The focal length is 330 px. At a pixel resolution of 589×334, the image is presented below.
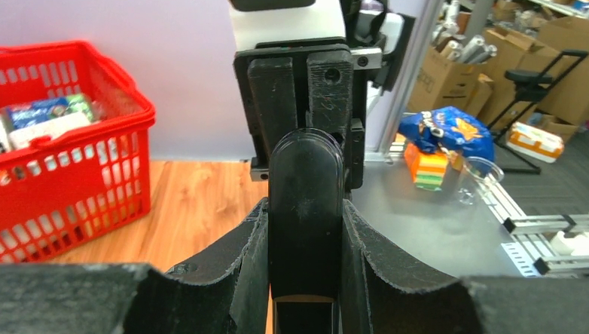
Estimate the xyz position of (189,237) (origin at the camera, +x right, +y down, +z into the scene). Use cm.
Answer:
(-19.6, 13.1, 61.7)

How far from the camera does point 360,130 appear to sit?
193 mm

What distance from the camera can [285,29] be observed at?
16.7cm

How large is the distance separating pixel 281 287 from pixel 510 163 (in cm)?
290.1

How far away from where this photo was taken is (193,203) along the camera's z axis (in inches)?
26.84

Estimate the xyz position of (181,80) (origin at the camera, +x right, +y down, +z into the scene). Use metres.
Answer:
(-0.242, -0.186, 0.708)

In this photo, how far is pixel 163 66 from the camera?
683 millimetres

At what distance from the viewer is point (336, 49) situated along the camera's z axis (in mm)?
160

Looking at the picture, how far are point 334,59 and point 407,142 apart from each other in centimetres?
78.5

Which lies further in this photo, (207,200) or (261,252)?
(207,200)

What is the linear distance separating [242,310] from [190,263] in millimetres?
16

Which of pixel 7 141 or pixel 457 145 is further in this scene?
pixel 457 145

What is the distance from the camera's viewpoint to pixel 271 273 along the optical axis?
0.125 meters

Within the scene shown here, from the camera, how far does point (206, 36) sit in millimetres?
655

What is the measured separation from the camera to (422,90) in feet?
8.717

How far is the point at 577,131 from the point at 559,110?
0.426 m

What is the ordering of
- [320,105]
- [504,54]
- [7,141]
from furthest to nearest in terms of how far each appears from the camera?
[504,54]
[7,141]
[320,105]

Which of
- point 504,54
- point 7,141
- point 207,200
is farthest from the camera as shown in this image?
point 504,54

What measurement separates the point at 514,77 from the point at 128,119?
2.497 m

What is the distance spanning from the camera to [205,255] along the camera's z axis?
8.5 cm

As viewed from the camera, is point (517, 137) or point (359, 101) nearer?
point (359, 101)

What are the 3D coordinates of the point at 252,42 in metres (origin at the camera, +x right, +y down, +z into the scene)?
(-0.022, -0.065, 0.170)

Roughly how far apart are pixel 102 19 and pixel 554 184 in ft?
9.490
